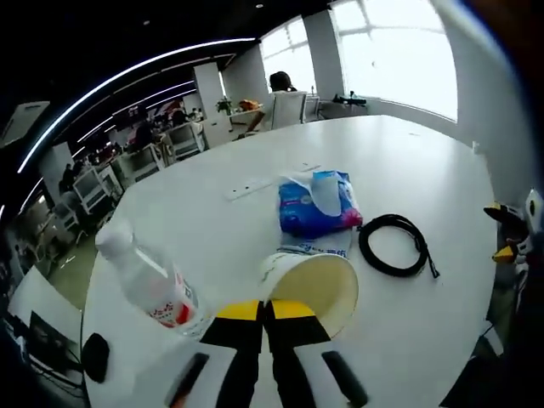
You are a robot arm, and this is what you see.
<question>What is the depth value of the point at (287, 281)?</question>
<answer>108 mm</answer>
<question>Can you tell how far the point at (393, 335) is from the camera?</question>
<answer>144 mm</answer>
<question>Guess how far the point at (293, 269) is from the lens.</question>
<answer>109 mm</answer>
<question>Which has the larger distance to the camera, the point at (305, 212) or the point at (157, 161)?</question>
<answer>the point at (157, 161)</answer>
<question>Depth estimate for the point at (275, 64), please.</question>
<answer>3233 mm</answer>
<question>Please report the distance between the lens and the point at (212, 133).</question>
<answer>2773 mm</answer>
<question>Distance, the point at (293, 269) to the point at (157, 161)?</question>
<answer>2588 mm</answer>
